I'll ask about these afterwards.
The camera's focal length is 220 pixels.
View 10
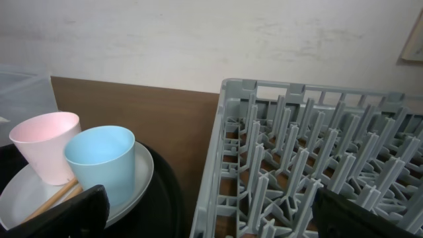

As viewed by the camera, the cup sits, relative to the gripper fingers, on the left.
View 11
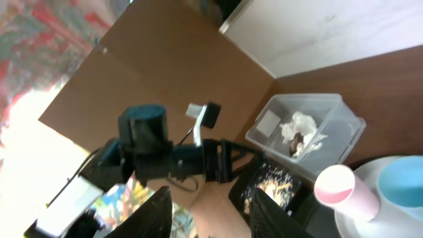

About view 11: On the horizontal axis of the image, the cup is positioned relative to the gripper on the right.
